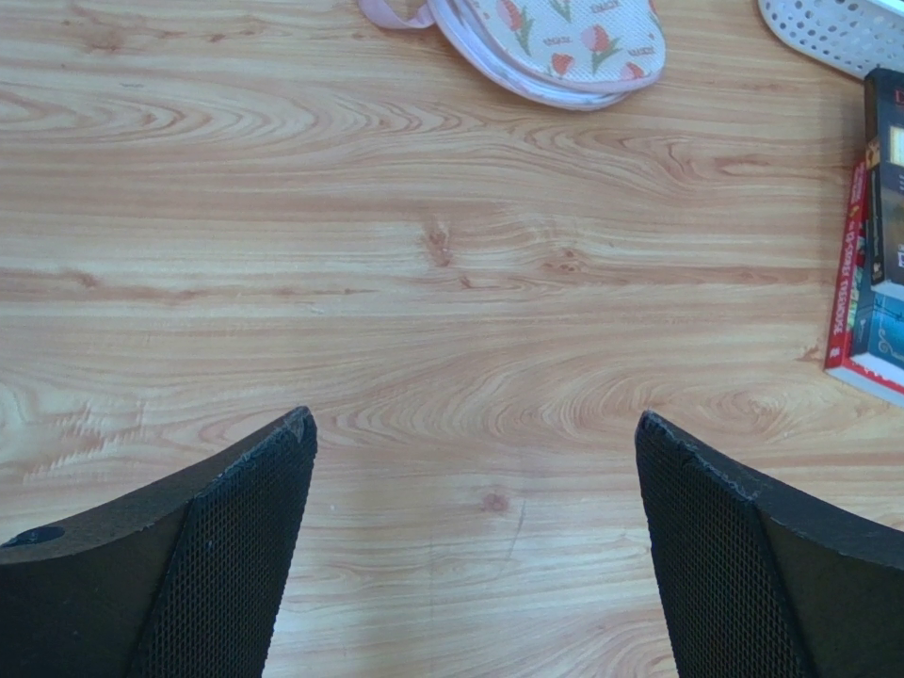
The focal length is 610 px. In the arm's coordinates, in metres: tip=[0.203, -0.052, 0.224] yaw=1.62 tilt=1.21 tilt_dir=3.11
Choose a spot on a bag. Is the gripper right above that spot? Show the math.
Bag: pixel (570, 53)
Where the gripper would land: (395, 495)
Error right in the picture ≈ 0.109 m
Error up in the picture ≈ 0.315 m
Picture right, in the arm's axes = (cos(yaw), sin(yaw)) = (cos(1.62), sin(1.62)) = (-0.049, 0.999)
Picture up, in the arm's axes = (-sin(yaw), cos(yaw)) = (-0.999, -0.049)
Move = error right · picture right + error up · picture up = 0.109 · (-0.049, 0.999) + 0.315 · (-0.999, -0.049) = (-0.320, 0.093) m
Target = tip + move = (0.203, -0.052) + (-0.320, 0.093) = (-0.117, 0.041) m
Length of the move = √((-0.320)² + 0.093²) = 0.333 m
Lined up (within 0.02 m)? 0.333 ≥ 0.02, so no
